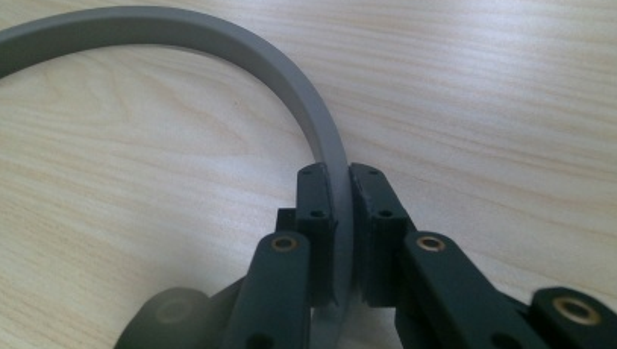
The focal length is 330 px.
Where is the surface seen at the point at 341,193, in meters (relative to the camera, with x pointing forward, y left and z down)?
(0.092, -0.009, 0.005)

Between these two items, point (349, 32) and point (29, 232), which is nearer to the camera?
point (29, 232)

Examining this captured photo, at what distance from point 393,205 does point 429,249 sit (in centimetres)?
1.3

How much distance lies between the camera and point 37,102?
149 mm

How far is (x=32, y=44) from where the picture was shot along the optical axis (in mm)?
154

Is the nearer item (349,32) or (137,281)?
(137,281)

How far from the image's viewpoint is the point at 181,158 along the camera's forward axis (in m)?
0.130

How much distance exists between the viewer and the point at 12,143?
5.47 inches

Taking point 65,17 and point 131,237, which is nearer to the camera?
point 131,237

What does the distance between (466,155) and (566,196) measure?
3.5 centimetres

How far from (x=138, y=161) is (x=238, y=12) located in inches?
3.72

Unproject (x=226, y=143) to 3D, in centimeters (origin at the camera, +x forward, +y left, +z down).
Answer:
(13.2, 3.3, -1.2)

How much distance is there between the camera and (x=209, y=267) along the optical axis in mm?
109

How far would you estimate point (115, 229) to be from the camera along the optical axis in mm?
118

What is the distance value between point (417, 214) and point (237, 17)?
0.133m

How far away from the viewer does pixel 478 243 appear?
108 millimetres

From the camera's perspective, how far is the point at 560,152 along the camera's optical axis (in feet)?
0.398

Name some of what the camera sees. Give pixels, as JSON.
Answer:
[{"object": "ring", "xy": [238, 47]}]
